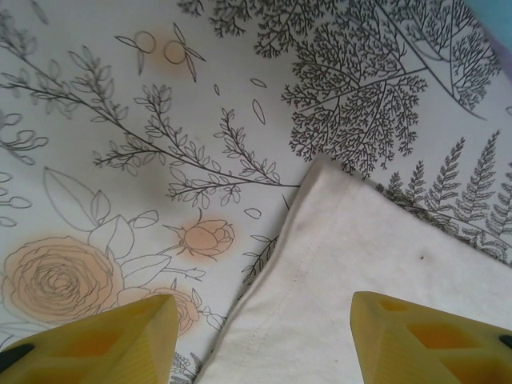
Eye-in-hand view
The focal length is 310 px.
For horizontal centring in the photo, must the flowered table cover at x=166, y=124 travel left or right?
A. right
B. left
A
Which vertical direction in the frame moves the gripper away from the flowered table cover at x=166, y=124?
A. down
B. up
A
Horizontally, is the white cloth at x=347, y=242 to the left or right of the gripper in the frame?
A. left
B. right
B
